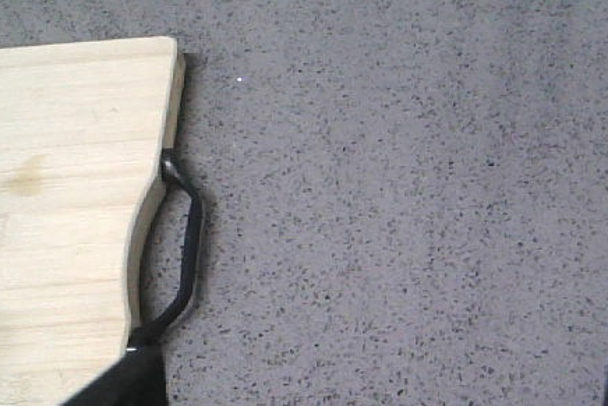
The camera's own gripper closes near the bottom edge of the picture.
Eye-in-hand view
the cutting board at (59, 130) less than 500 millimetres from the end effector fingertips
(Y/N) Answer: Y
